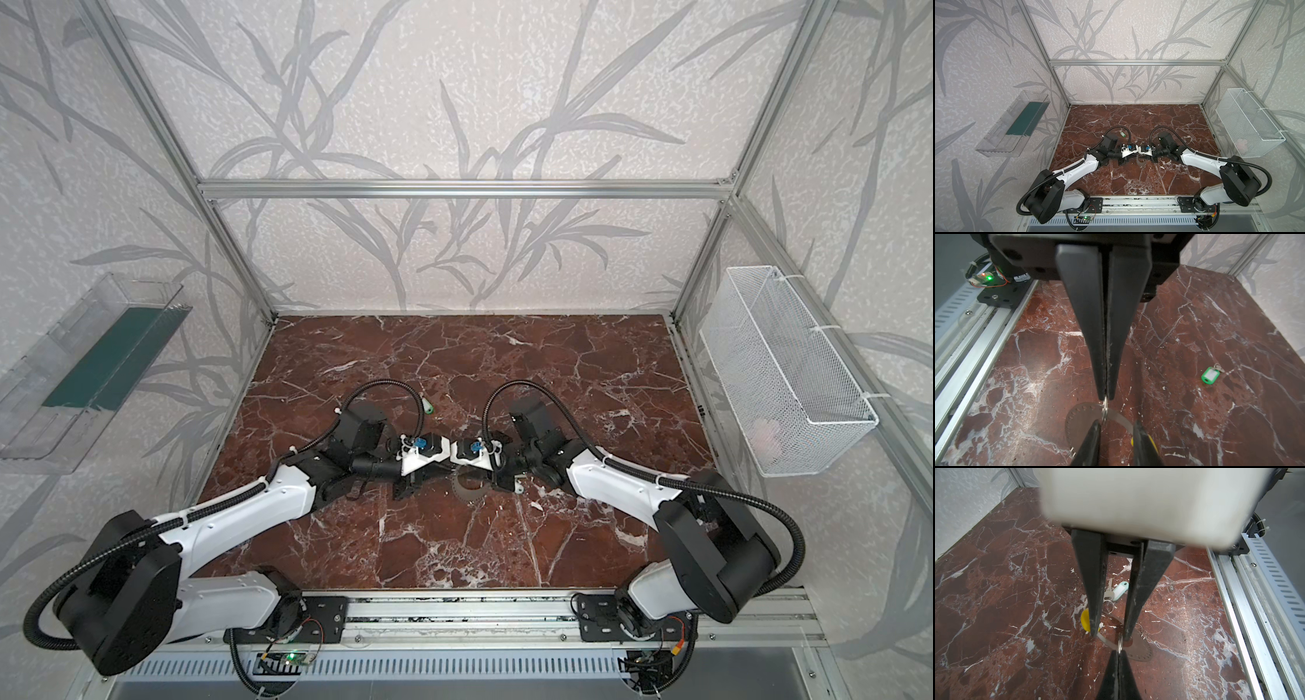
[request] Tell me if the green tag @ 1209,376 is further right than the fingers. (Y/N)
[reply] Y
[request] So how far away from us is the green tag @ 1209,376 in this picture? Tell me briefly.
[reply] Depth: 26.2 cm.
